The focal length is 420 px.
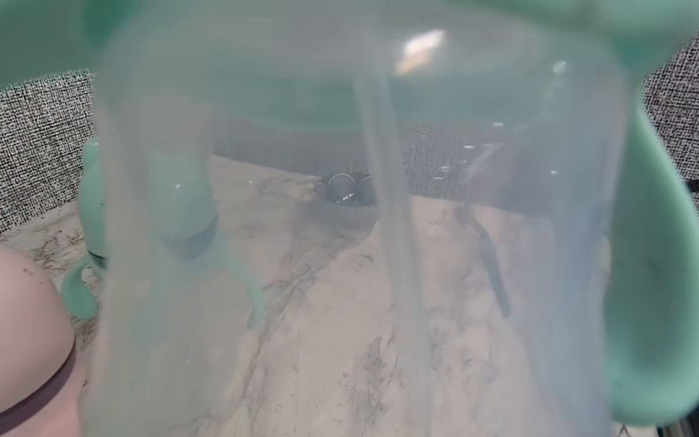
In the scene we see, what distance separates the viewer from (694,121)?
1.799 feet

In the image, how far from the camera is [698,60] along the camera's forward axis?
0.52 meters

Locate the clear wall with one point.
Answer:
(360, 294)

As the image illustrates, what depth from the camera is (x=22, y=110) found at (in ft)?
1.73

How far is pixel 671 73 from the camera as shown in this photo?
53.6cm

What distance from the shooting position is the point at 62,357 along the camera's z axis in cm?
17.5

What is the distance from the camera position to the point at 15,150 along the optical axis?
1.717ft
